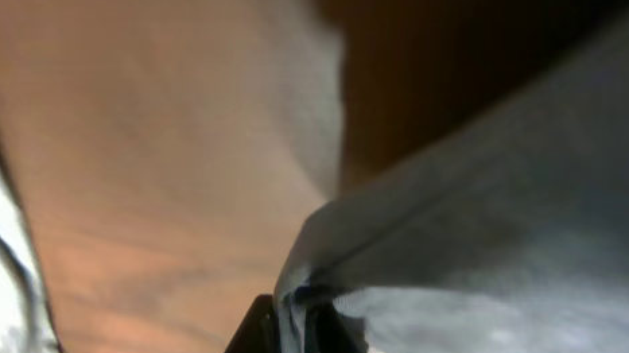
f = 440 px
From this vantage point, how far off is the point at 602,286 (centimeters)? 14 centimeters
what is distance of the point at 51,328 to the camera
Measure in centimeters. 24 centimeters
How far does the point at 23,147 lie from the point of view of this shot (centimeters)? 17 centimeters
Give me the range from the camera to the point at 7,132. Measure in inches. 6 inches
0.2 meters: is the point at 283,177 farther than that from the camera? no
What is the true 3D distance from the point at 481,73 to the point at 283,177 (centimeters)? 7 centimeters
